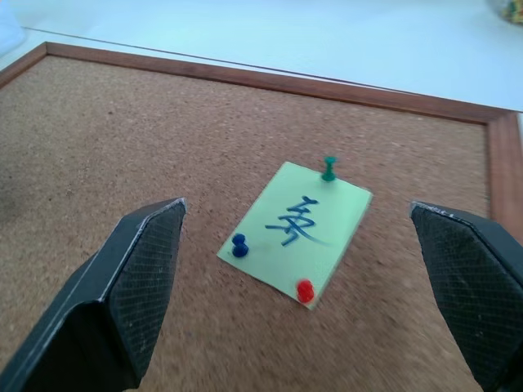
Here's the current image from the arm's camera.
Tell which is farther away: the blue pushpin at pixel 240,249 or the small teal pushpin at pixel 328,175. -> the small teal pushpin
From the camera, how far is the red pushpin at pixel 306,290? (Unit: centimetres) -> About 14.1 cm from the camera.
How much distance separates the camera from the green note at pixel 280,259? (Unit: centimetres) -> I'd estimate 15.3 cm.
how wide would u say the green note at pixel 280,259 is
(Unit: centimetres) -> I'd estimate 5.3 cm.
